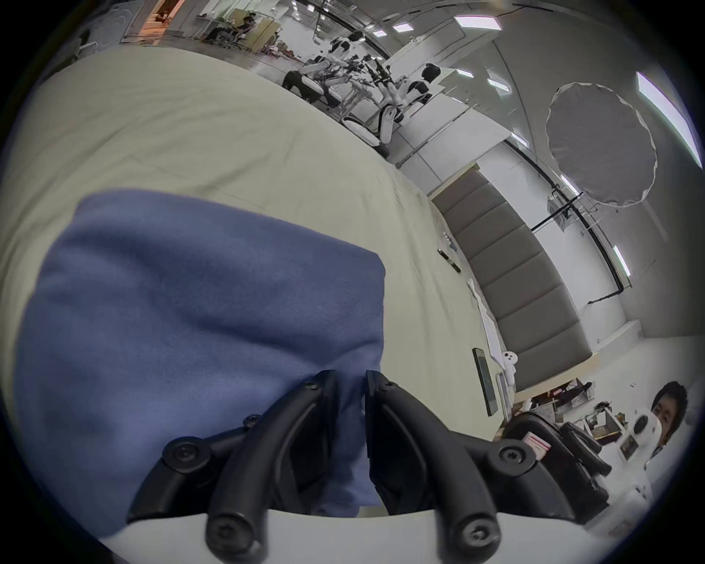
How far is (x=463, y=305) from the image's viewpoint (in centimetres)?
50.9

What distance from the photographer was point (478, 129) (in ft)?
6.60

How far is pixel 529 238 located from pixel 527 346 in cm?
45.9

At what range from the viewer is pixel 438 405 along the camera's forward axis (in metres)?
0.23

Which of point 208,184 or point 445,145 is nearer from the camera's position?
point 208,184

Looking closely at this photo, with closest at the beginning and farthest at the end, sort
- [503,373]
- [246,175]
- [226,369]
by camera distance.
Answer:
[226,369]
[246,175]
[503,373]

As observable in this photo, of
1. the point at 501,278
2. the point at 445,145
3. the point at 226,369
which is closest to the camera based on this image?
the point at 226,369

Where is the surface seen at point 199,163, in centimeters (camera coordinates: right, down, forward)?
(-15.4, -12.1, 15.0)

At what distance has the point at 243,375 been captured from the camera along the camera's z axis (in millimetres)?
91

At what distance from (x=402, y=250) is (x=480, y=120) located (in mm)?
3273

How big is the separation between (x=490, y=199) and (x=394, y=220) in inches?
30.70

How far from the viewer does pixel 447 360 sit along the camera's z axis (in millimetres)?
300

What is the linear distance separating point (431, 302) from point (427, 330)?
0.255 feet

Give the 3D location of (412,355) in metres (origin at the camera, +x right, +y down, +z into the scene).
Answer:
(0.073, 0.089, 0.239)

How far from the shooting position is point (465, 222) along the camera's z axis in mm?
942

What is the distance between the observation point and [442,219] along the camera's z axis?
1001mm

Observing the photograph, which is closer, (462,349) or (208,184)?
(208,184)

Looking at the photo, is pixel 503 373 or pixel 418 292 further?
pixel 503 373

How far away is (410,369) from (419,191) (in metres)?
1.06

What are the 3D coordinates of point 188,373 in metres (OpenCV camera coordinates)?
(-0.083, 0.046, 0.077)

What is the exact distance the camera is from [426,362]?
0.833ft

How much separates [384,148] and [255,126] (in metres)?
2.42

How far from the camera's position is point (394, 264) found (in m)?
0.32
